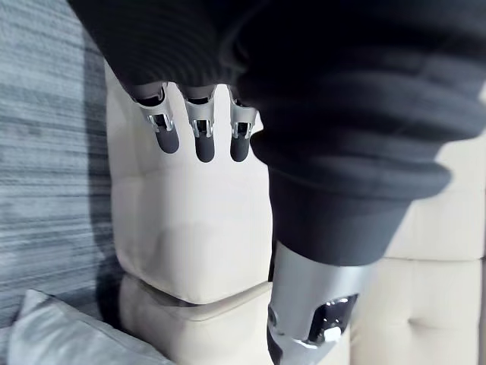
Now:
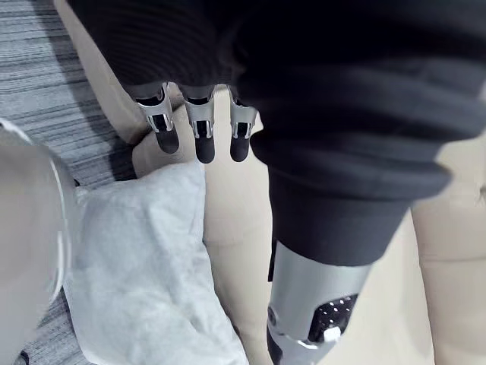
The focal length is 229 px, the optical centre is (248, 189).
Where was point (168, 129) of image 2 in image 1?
on the gripper
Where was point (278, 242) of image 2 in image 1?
on the gripper
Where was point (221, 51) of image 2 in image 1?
on the gripper
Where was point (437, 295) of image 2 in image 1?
out of view
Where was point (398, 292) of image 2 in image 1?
out of view
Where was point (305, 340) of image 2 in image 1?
on the gripper
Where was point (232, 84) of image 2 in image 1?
on the gripper
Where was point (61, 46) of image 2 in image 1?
[96, 166]
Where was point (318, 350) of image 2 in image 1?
on the gripper
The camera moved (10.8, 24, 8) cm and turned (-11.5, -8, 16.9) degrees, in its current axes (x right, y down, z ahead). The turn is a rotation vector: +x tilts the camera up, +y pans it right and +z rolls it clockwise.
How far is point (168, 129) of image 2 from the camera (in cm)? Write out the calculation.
Same point in image 1: it moves with the camera, so can't triangulate
Estimated depth: about 15.7 cm
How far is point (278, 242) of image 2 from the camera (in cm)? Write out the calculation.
Same point in image 1: it moves with the camera, so can't triangulate
Estimated depth: about 8.2 cm
